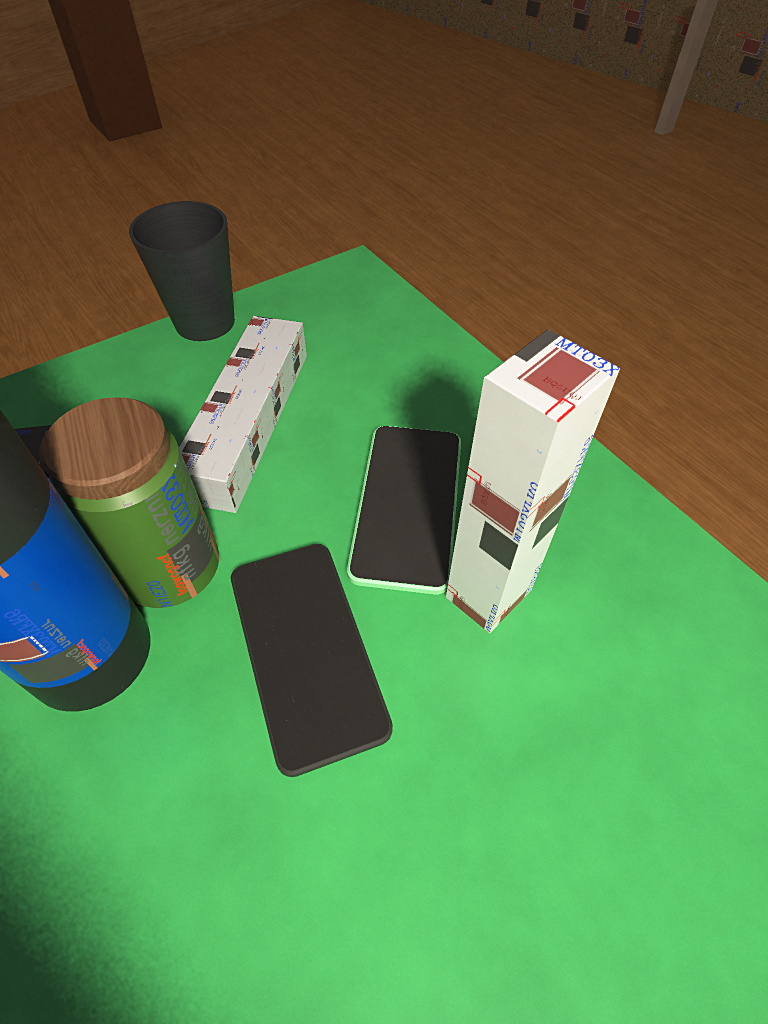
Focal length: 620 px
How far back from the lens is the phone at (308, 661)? around 15.0 inches
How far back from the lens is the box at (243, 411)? around 18.5 inches
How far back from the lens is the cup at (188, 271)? around 20.1 inches
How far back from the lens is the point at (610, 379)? around 10.4 inches
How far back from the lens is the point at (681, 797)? around 13.6 inches
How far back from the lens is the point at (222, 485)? around 17.0 inches
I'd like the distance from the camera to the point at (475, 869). around 12.7 inches
